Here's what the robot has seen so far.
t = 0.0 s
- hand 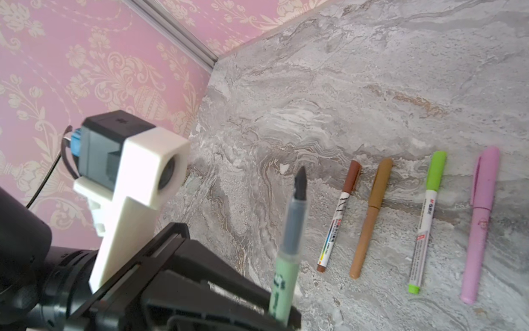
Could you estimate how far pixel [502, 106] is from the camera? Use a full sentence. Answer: From where the picture was taken, pixel [502, 106] is about 12.4 inches away.
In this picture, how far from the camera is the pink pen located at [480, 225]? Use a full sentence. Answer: Relative to the camera, the pink pen located at [480, 225] sits at a depth of 10.8 inches.
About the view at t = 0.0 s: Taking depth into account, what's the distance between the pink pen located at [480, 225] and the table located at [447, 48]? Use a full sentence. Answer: A string stretched from the pink pen located at [480, 225] to the table located at [447, 48] would measure 8.4 inches.
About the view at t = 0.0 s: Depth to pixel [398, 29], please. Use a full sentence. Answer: Pixel [398, 29] sits 17.5 inches from the camera.
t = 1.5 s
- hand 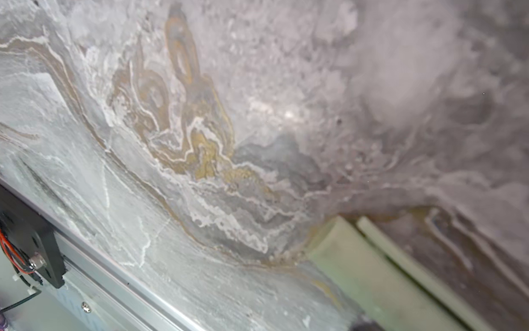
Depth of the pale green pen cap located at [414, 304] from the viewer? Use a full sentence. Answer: From the viewpoint of this photo, the pale green pen cap located at [414, 304] is 2.9 inches away.
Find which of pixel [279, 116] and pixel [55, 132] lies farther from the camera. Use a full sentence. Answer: Of pixel [279, 116] and pixel [55, 132], the one with the larger depth is pixel [55, 132].
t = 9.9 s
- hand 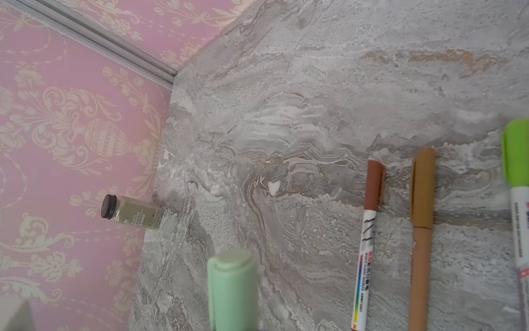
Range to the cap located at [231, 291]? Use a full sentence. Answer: The scene depth at the cap located at [231, 291] is 3.0 inches.
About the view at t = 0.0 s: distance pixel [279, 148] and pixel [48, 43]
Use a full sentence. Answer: The distance separating pixel [279, 148] and pixel [48, 43] is roughly 22.1 inches.
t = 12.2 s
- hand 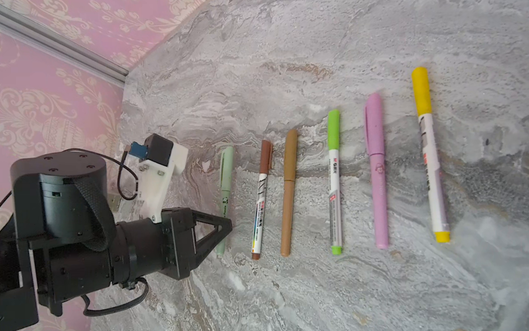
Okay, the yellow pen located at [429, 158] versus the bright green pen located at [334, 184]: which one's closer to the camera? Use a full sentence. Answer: From the camera's viewpoint, the closer of the yellow pen located at [429, 158] and the bright green pen located at [334, 184] is the yellow pen.
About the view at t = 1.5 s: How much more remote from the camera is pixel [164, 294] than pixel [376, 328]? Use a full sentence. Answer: The difference in camera distance, pixel [164, 294] minus pixel [376, 328], is 2.4 inches.
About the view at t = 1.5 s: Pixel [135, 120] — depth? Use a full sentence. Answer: Pixel [135, 120] lies at roughly 4.0 inches from the camera.
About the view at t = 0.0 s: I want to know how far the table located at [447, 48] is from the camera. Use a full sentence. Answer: The distance from the camera to the table located at [447, 48] is 15.1 inches.
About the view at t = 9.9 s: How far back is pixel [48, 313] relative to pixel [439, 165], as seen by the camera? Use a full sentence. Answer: Compared with pixel [439, 165], pixel [48, 313] is farther from the lens by 10.7 inches.
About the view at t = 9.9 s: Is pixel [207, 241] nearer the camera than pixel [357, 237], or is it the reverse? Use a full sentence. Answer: Comparing pixel [207, 241] with pixel [357, 237], the nearer to the camera is pixel [357, 237].
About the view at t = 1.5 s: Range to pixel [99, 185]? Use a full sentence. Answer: From the lens, pixel [99, 185] is about 5.3 inches away.
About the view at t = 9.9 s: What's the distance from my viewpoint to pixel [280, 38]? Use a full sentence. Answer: Seen from the camera, pixel [280, 38] lies at a depth of 17.2 inches.
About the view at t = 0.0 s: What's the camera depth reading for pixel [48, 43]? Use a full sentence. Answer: Pixel [48, 43] has a depth from the camera of 24.1 inches.
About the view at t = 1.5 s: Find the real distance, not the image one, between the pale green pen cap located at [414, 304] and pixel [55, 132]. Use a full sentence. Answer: A straight line from the pale green pen cap located at [414, 304] to pixel [55, 132] would be 6.4 inches long.
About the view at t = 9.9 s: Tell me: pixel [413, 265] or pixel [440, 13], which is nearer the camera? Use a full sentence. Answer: Of pixel [413, 265] and pixel [440, 13], the camera is closer to pixel [413, 265].
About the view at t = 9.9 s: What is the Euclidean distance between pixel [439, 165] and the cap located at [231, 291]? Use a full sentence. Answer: Measured in 3D, the distance from pixel [439, 165] to the cap located at [231, 291] is 8.6 inches.
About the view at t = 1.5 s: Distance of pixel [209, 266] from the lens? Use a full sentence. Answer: In camera coordinates, pixel [209, 266] has a depth of 4.6 inches.
